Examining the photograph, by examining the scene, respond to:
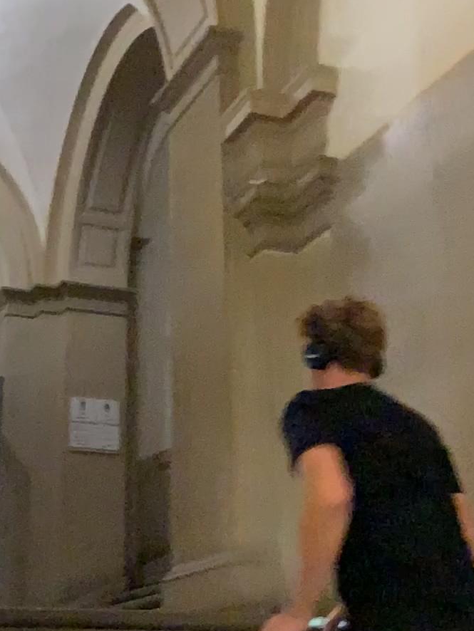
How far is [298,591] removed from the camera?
233 centimetres

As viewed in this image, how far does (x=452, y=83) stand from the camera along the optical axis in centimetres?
460

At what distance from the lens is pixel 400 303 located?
4.78 meters

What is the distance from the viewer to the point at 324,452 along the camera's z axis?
95.1 inches

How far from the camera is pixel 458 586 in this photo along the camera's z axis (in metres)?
2.44

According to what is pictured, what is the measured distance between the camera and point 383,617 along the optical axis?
2376mm
